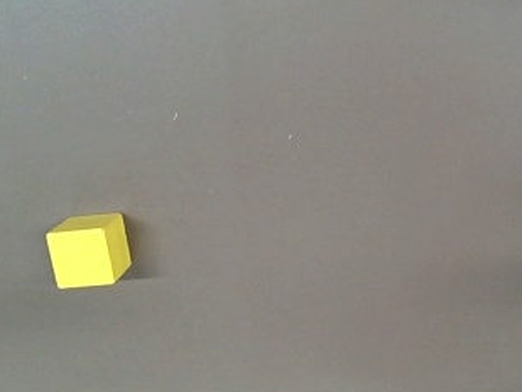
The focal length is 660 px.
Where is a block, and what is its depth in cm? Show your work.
Position in the image: (85, 254)
Edge pixels: (50, 258), (128, 245)
Span in the image = √((128 - 50)² + (258 - 245)²) = 79 px
True span ≈ 6.5 cm
Distance from the camera = focal length × true span / span in the image = 660 × 6.5 / 79 = 54.3 cm
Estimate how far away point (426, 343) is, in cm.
61.1
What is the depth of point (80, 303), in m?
0.60
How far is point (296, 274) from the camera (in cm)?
59.5
